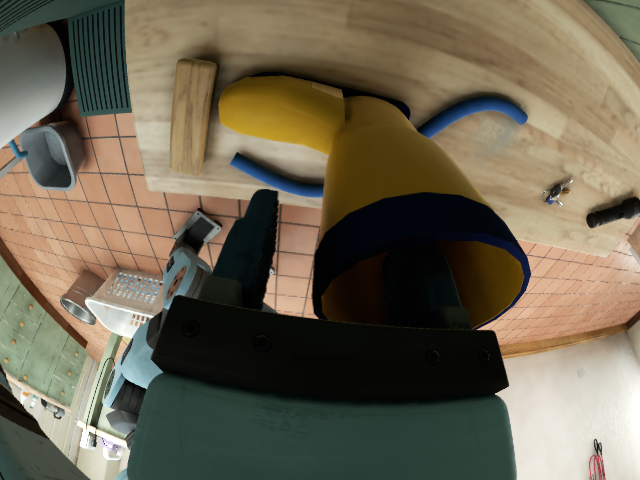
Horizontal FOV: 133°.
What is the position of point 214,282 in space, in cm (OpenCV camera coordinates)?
(-3.1, 1.2, 7.5)

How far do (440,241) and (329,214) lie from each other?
0.10 metres

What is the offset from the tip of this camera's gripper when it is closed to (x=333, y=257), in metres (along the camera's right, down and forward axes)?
(-0.003, 0.010, -0.034)

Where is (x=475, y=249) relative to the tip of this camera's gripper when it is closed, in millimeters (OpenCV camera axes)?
(85, 9, 16)

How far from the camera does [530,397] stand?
157.4cm

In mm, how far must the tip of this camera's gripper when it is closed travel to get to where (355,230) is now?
36

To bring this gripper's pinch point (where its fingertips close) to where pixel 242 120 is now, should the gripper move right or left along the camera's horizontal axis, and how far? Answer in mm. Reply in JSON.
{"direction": "left", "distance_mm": 81}

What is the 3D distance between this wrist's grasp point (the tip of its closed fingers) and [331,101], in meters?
0.14

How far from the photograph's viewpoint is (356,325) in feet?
0.22

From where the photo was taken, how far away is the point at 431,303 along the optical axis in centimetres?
8.5

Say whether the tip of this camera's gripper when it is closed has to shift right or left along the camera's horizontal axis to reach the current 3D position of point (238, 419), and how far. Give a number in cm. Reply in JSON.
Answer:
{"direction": "left", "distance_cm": 2.4}

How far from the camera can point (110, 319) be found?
1.25 meters

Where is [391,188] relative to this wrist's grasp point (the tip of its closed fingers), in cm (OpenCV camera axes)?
(2.0, -1.7, -2.6)

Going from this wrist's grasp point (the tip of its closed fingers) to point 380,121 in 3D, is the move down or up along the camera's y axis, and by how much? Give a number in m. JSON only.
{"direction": "up", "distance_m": 0.081}

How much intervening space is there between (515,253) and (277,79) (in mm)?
241

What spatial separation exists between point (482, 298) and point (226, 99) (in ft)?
0.87

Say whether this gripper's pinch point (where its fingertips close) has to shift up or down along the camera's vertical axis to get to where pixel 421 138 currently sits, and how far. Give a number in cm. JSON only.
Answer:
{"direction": "up", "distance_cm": 5.6}

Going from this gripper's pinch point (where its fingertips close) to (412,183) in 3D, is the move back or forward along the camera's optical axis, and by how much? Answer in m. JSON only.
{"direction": "back", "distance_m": 0.027}

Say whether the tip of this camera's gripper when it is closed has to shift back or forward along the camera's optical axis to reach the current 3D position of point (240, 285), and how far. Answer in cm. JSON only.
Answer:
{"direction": "back", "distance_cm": 5.3}

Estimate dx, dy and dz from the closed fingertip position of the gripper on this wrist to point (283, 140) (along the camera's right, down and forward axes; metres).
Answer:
(-0.043, -0.092, 0.120)
